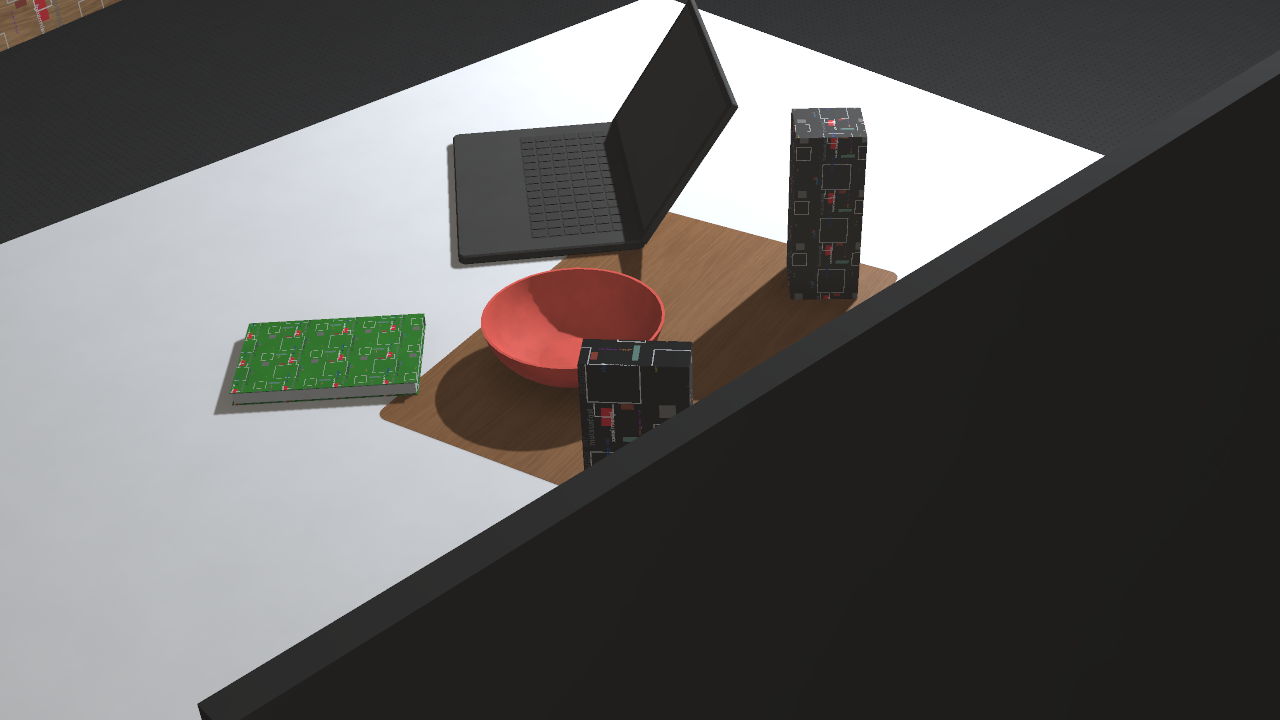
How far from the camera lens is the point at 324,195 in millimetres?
1862

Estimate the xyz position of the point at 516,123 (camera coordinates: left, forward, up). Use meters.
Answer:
(0.167, 2.014, 0.320)

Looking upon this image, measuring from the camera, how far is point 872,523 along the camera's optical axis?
91.6 cm

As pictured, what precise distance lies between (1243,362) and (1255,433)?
133 mm

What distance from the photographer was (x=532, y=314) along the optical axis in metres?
1.582

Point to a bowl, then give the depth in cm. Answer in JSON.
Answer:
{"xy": [566, 317], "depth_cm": 159.2}

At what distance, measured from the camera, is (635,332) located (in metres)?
1.558

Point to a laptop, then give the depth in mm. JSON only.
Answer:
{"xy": [595, 163], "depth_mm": 1883}

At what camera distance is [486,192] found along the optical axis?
6.005 feet

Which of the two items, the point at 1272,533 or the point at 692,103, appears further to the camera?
the point at 692,103

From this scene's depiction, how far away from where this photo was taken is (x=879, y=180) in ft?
6.074

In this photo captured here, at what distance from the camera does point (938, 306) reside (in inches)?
34.00

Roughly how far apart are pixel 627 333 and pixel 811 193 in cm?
24.2

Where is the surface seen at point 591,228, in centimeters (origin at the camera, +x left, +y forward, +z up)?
(5.7, 174.8, 15.4)

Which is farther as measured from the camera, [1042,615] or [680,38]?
[680,38]

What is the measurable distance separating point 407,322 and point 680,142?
0.391 m

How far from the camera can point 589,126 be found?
1.972 m

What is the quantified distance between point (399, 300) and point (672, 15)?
34.07 inches

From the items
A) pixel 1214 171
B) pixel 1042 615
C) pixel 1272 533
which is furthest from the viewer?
pixel 1272 533
